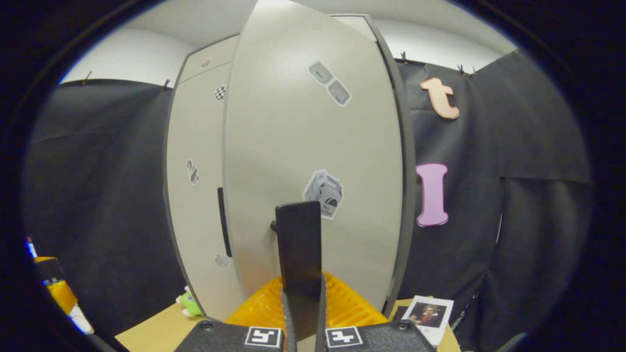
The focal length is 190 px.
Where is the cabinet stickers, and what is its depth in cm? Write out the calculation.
Pixel: (325, 193)
Edges: (306, 185), (341, 202)
Apparent size = √((341 - 306)² + (202 - 185)²) = 39 px
Real size ≈ 3.2 cm
Distance from the camera = focal length × real size / apparent size = 190 × 3.2 / 39 = 15.6 cm
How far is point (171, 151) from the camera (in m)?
0.185
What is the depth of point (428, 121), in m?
0.308
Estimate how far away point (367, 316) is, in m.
0.077
